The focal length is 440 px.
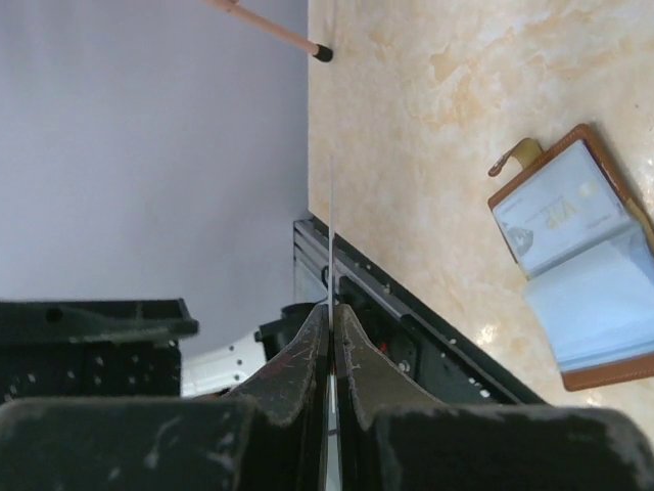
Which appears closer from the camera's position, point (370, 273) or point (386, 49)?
point (386, 49)

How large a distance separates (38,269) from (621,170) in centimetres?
74.7

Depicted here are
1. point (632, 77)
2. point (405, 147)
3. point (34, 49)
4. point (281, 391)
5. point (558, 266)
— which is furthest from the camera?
point (34, 49)

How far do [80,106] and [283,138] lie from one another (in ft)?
0.981

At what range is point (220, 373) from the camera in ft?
1.729

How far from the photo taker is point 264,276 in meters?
0.843

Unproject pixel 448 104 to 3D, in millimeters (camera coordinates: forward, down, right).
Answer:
(398, -128, 111)

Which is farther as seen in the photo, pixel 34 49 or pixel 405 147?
pixel 34 49

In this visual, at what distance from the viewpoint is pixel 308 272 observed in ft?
2.619

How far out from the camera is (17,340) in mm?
222

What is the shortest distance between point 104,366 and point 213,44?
0.550 meters

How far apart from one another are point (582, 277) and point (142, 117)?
2.009ft

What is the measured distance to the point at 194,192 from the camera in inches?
28.77

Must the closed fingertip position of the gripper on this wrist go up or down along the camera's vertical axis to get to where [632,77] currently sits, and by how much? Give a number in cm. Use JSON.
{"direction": "up", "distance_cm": 12.0}

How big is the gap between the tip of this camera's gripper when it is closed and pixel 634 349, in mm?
218

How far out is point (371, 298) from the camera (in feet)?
1.924

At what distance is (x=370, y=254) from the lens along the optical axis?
1.906 ft

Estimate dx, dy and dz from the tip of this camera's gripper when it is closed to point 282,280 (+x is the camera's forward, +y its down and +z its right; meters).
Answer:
(0.716, 0.047, -0.088)

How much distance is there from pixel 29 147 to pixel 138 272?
0.239 metres

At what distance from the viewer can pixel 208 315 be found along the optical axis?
0.827m

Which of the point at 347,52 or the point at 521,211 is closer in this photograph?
the point at 521,211

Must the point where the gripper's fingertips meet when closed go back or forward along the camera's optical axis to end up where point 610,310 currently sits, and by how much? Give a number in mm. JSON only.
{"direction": "forward", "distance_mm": 120}

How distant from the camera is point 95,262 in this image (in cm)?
70.9

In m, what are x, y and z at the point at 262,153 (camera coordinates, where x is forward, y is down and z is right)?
(0.750, -0.154, -0.108)

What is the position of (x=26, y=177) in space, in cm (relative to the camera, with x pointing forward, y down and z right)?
(62.7, -9.4, -41.8)

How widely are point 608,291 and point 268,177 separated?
1.942ft

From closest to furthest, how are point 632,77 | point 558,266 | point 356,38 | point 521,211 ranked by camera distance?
point 632,77 < point 558,266 < point 521,211 < point 356,38
